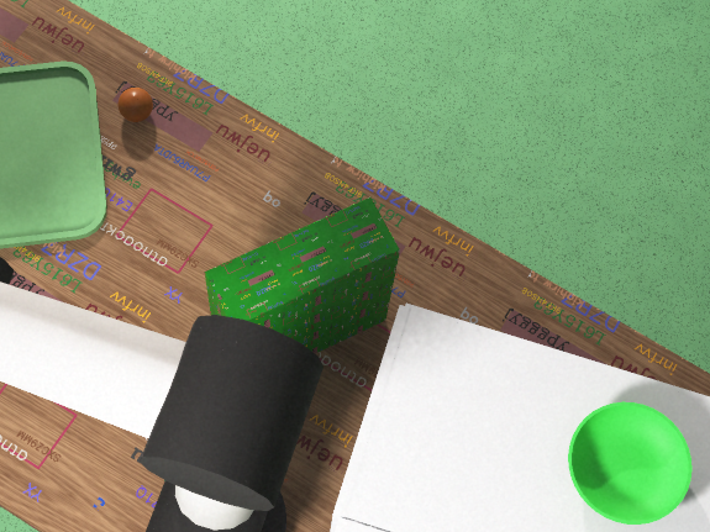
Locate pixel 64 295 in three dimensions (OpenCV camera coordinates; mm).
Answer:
(-321, 33, 1604)

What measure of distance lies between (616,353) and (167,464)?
72.3cm

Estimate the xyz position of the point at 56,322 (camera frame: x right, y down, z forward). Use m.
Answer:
(-0.235, 0.045, 1.142)

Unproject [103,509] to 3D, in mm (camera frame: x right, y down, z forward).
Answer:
(-264, 255, 1522)

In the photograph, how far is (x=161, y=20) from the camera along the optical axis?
2.598m

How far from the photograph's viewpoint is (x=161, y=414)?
3.402ft

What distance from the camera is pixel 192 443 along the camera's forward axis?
1005 mm

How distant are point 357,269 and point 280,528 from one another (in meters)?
0.291

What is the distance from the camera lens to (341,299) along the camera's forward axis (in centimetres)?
146.0

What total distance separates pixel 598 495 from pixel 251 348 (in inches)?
15.00

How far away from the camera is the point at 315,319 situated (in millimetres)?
1477

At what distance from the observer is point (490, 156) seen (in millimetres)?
2532

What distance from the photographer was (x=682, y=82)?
2601 mm

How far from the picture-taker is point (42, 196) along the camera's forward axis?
164.1 centimetres

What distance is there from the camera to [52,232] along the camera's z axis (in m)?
1.626
